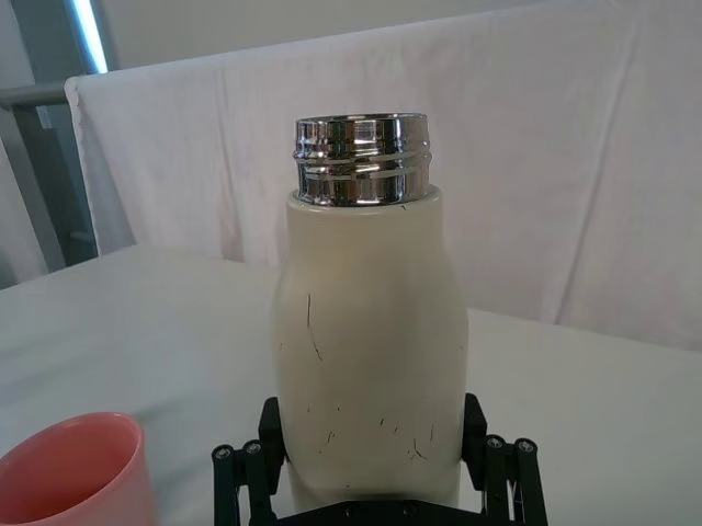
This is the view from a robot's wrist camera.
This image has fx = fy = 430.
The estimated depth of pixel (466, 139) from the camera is 0.481 m.
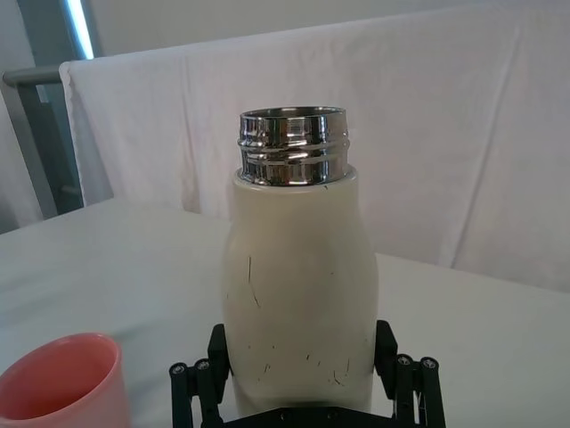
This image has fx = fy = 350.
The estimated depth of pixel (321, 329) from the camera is 0.128 m.
